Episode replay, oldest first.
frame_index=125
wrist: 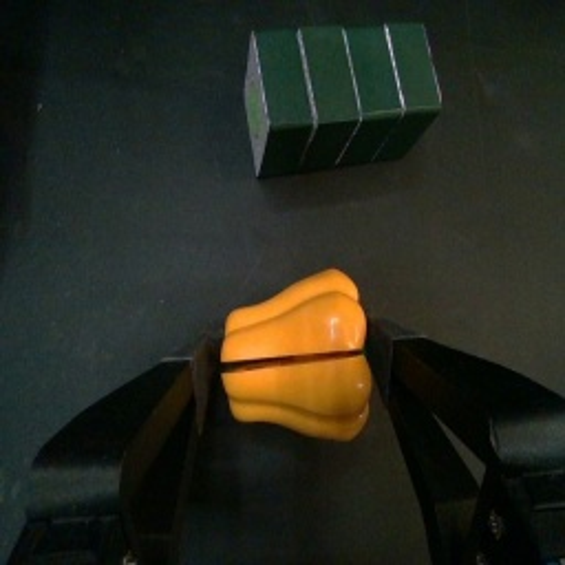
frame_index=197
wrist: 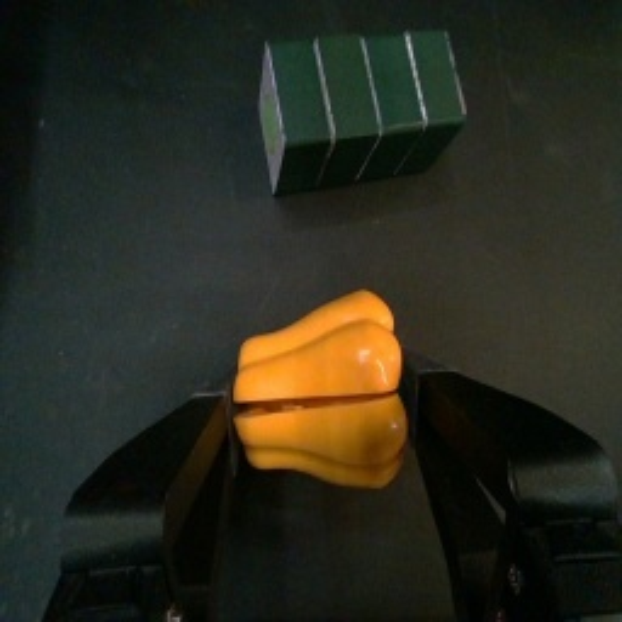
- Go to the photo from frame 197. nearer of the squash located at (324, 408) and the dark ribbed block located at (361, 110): The squash
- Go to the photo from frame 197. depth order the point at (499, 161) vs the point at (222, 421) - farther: The point at (499, 161)
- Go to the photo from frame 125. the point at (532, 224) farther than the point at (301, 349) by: 3.1 inches
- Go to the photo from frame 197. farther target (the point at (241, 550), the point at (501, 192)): The point at (501, 192)
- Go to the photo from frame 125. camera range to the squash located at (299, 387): 5.1 inches
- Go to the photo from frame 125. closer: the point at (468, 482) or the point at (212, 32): The point at (468, 482)
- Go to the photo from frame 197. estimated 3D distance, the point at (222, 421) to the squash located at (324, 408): 1.3 inches
